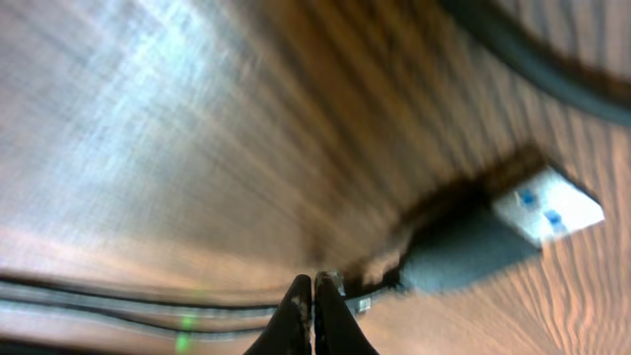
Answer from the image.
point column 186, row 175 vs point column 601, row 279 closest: Point column 186, row 175.
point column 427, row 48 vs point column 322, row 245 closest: Point column 427, row 48.
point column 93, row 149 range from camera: 60 millimetres.
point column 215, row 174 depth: 65 millimetres.
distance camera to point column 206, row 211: 76 millimetres.
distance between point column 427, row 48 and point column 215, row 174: 45 millimetres.
